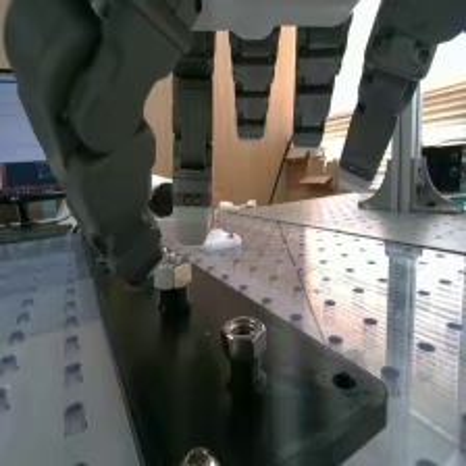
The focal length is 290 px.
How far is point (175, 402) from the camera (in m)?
0.084
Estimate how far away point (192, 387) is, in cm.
9.0
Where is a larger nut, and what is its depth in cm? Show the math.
Position in the image: (244, 338)
Opposite edges: (223, 339), (265, 339)
Span in the image = 265 - 223 = 42 px
Real span ~ 1.3 cm
Distance = focal length * real span / span in the image = 290 * 1.3 / 42 = 9.0 cm
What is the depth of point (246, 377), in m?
0.085
